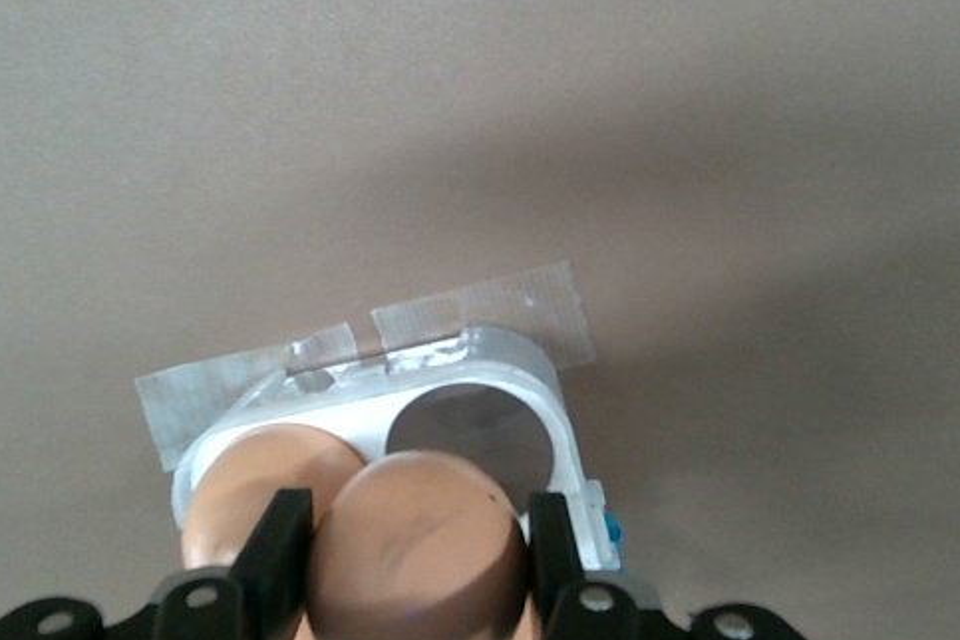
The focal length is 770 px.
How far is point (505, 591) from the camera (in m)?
0.13
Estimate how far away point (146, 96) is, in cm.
20.5
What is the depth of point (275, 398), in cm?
19.0
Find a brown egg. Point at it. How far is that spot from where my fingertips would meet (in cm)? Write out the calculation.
Where the fingertips would meet: at (423, 533), depth ≈ 16.4 cm
Brown egg: at (418, 557), depth ≈ 13.0 cm
Ahead = object depth − fingertip depth = 13.0 − 16.4 = -3.4 cm
Right of the fingertips ≈ 0.1 cm
Down from the fingertips ≈ -0.8 cm
Total distance = √(ahead² + right² + down²) = √((-3.4)² + 0.1² + (-0.8)²) = 3.5 cm
